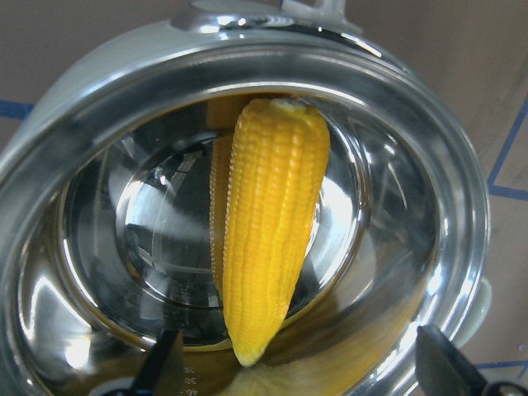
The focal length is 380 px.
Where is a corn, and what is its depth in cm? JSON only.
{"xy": [281, 139], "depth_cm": 17.5}
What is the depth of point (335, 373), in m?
0.245
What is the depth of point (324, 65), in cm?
13.8
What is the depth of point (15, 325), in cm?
15.2
